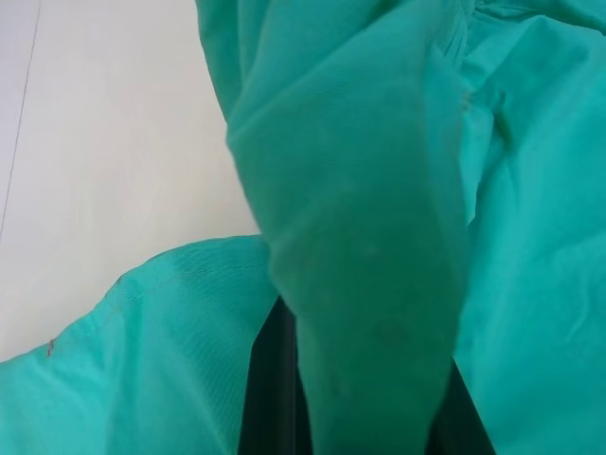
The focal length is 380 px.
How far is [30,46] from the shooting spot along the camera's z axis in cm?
33.6

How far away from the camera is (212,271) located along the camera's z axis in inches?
4.22

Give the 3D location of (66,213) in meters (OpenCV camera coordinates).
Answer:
(-0.160, -0.010, 0.250)

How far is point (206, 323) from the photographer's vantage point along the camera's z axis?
99 mm

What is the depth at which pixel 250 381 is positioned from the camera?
6.5cm

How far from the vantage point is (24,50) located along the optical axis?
335mm

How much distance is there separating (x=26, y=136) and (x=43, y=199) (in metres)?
0.063

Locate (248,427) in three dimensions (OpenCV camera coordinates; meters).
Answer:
(-0.009, 0.032, 0.059)

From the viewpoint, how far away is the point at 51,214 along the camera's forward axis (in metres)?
0.254

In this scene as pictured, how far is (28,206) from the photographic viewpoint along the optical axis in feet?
0.859

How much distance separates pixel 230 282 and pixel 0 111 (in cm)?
32.3

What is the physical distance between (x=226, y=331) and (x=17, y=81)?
0.352 meters

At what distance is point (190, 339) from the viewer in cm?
10.0

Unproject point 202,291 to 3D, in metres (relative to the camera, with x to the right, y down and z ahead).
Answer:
(-0.029, 0.018, 0.105)

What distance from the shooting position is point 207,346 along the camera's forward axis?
0.096 m
